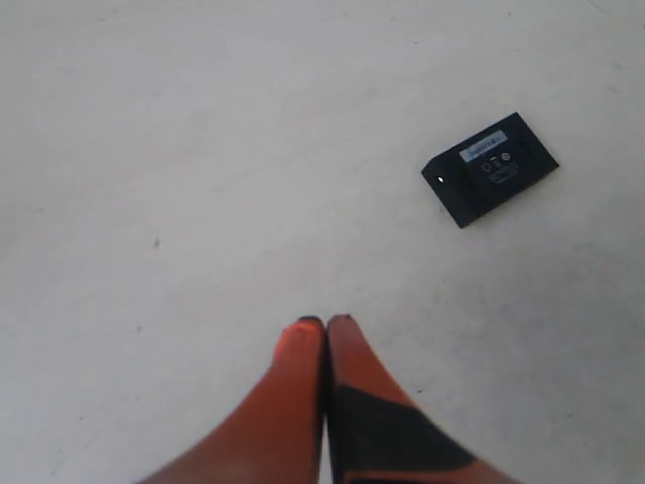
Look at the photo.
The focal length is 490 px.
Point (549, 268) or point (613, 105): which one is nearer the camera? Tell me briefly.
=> Closer: point (549, 268)
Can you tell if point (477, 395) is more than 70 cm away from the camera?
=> no
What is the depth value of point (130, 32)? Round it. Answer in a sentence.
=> I'd say 38 cm.
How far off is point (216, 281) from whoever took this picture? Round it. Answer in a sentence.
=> It's roughly 32 cm from the lens.
